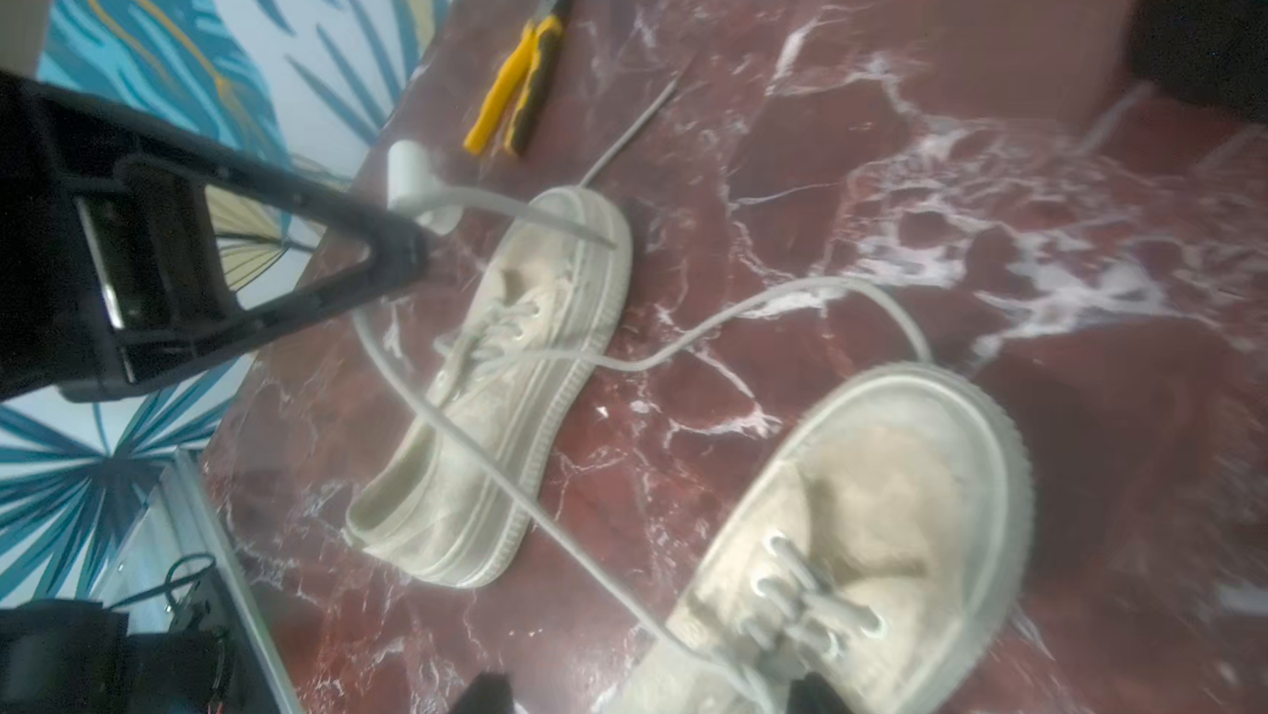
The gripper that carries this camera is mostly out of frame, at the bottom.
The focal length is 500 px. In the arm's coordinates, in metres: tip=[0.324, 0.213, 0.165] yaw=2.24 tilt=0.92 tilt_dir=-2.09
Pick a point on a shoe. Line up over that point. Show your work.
Shoe: pixel (433, 518)
Going straight down, the gripper lands at: (759, 665)
Error right in the image ≈ -0.176 m
Error up in the image ≈ 0.060 m
Image right, in the arm's axes = (cos(yaw), sin(yaw)) = (cos(2.24), sin(2.24)) = (-0.620, 0.784)
Image up, in the arm's axes = (-sin(yaw), cos(yaw)) = (-0.784, -0.620)
Move = error right × image right + error up × image up = -0.176 × (-0.620, 0.784) + 0.060 × (-0.784, -0.620) = (0.062, -0.175) m
Target = tip + move = (0.324, 0.213) + (0.062, -0.175) = (0.386, 0.038) m
Distance to move = √(0.062² + (-0.175)²) = 0.186 m
Lined up to begin with (within 0.02 m)? 0.186 ≥ 0.02, so no
